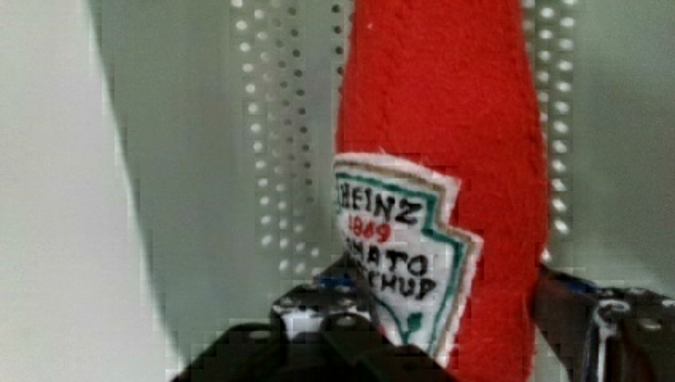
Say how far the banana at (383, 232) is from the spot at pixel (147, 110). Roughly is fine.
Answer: no banana in this image
What depth does the camera see the spot at pixel (131, 298) at? Roughly is fine.
Answer: 0.19 meters
which of the spot at pixel (62, 101) and the spot at pixel (366, 166) does the camera see from farther away
Answer: the spot at pixel (62, 101)
